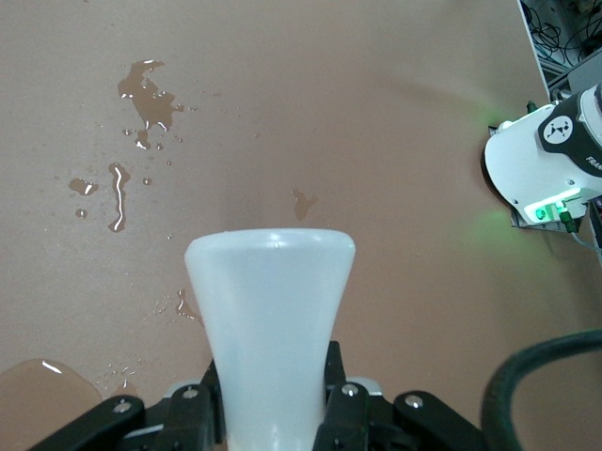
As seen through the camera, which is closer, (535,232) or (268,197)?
(268,197)

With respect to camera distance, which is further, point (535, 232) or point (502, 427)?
point (535, 232)

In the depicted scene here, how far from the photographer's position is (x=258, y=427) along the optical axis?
0.395ft

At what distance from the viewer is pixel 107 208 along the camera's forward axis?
352 mm

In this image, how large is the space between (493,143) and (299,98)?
0.329 metres

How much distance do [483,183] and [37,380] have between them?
2.008 feet

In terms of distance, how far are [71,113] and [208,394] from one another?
1.202 feet

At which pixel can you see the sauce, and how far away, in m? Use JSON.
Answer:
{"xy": [272, 318], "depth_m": 0.123}

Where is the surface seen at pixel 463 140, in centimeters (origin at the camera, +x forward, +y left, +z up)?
(58.9, -26.1, 14.1)

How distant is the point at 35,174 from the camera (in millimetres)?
337

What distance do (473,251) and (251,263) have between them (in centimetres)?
47.4

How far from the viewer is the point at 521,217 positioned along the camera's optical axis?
576 mm

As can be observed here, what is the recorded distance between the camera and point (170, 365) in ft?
1.082

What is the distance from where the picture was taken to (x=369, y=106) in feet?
1.746

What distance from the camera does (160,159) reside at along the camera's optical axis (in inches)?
15.25

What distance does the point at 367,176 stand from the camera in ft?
1.604

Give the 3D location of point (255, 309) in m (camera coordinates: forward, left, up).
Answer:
(0.123, 0.016, -0.028)

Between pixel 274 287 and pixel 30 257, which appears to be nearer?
pixel 274 287
